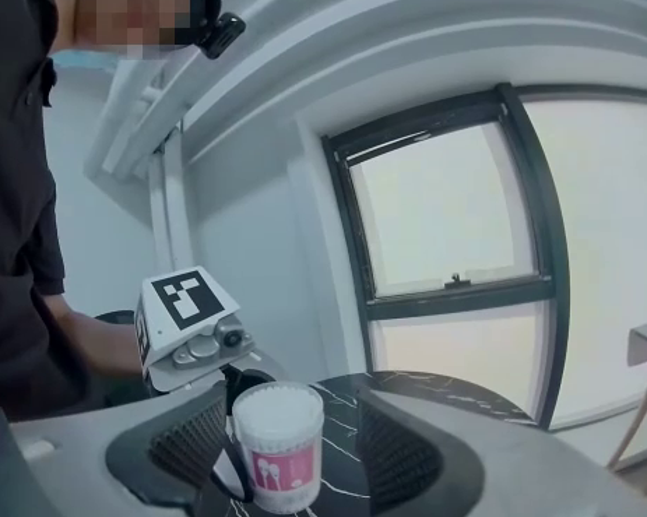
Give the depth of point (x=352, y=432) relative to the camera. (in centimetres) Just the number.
43.5
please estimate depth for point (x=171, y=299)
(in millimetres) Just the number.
143
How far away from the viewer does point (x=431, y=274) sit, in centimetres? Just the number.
97.6
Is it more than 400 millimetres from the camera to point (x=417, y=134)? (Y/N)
Y
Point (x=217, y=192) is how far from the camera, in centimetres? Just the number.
101.5
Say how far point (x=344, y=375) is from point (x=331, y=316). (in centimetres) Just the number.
24.5
